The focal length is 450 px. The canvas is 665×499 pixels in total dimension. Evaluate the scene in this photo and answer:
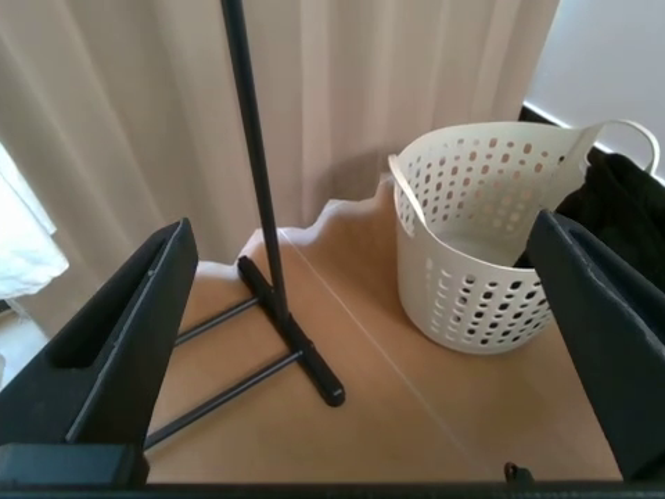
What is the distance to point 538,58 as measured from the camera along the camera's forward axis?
4.082 feet

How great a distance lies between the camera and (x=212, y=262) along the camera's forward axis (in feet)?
3.600

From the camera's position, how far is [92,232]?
0.805 metres

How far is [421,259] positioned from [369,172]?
1.391 feet

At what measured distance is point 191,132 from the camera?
81.0 centimetres

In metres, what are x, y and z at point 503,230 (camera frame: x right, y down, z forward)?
(0.399, -0.045, 1.056)

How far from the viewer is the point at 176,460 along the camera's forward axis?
2.560 feet

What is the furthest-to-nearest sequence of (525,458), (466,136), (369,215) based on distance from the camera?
1. (369,215)
2. (466,136)
3. (525,458)

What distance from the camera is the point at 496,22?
109.1 centimetres

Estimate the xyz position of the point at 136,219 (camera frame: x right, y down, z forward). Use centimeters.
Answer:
(-37.3, -5.7, 84.9)

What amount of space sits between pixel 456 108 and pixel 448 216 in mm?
345

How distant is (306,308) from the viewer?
1003 mm

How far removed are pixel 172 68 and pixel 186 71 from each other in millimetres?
22

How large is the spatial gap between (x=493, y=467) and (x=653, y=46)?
983mm

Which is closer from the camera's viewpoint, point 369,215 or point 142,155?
point 142,155

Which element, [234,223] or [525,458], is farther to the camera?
[234,223]

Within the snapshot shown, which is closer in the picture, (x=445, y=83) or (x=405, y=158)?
(x=405, y=158)

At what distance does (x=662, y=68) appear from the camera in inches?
40.15

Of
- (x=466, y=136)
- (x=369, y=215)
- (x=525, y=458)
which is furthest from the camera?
(x=369, y=215)

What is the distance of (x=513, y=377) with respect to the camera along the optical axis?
871 millimetres

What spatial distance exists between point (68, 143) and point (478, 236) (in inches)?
33.94

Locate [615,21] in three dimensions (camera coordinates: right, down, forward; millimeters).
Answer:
(672, -542, 1062)

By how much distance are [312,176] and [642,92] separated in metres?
0.819
